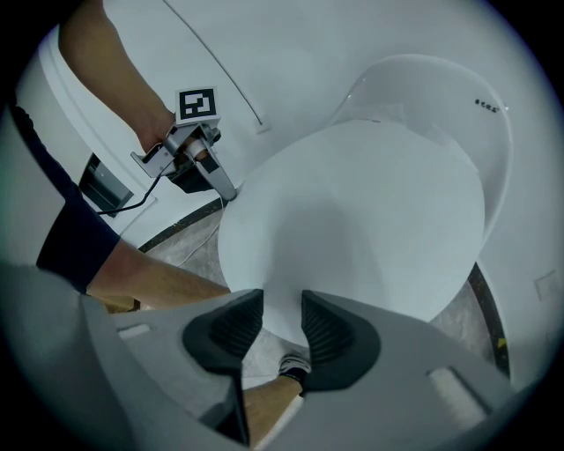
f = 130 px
Prompt: Given 32 cm, is the spot at (221, 131) nearer the camera than that?
Response: No.

Prompt: i need the depth for the spot at (349, 120)
(Unit: cm) Tell me briefly.
Response: 27.2 cm.

Prompt: I need to know: is the spot at (226, 109) nearer the camera than the spot at (247, 165) is?
Response: Yes.

Prompt: how far between the spot at (226, 109) and the spot at (359, 121)
(Unit: cm) Tell me briefly.
Response: 66.3 cm or so.

Prompt: distance camera the spot at (209, 140)
(Unit: cm) Tell me briefly.
Response: About 17.9 cm from the camera.

